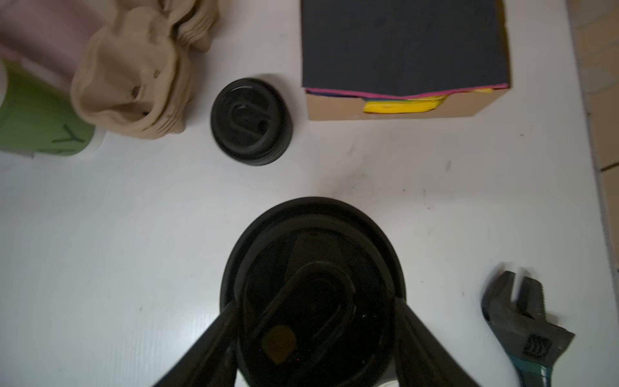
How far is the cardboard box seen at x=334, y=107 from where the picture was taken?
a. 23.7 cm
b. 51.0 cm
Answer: a
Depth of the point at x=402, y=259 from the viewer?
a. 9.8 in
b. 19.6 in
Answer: a
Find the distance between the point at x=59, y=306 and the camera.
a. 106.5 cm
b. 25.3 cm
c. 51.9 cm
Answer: b
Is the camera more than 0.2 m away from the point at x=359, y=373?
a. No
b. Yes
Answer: a
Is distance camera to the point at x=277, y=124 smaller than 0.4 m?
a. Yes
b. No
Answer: a
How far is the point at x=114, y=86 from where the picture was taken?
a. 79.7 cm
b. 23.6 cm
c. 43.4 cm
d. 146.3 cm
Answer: b
